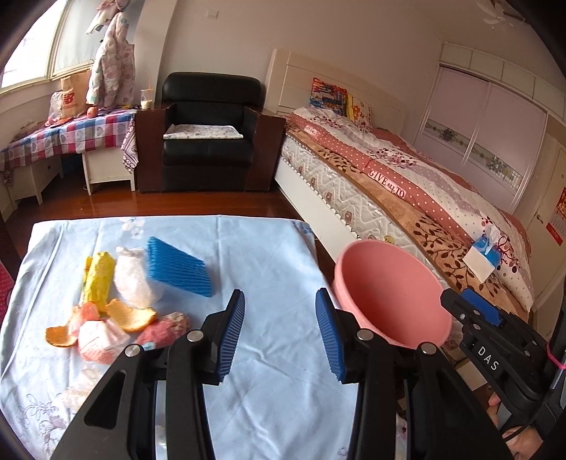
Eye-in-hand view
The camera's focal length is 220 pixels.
**What depth does the camera see the spot at (259, 174) at? A rough figure will do.**
Around 141 cm

**Nearer to camera: the spot at (280, 307), or the spot at (375, 86)?**
The spot at (280, 307)

**What's the z-distance of the spot at (380, 172) from the camera? A rough figure will do.**
Around 75 cm

**Judging from the image, how far is the spot at (380, 172) from the spot at (106, 194)? A rough figure will do.**
Around 161 cm

**For this image, is the spot at (409, 256) less than 19 cm away from the camera?**
No

**Check whether the spot at (441, 127) lies at a greater depth than the spot at (106, 194).**
Yes

**What's the as-the-crow-flies distance from the spot at (441, 127) to the spot at (280, 307)? A rough figure will do.**
Around 334 cm

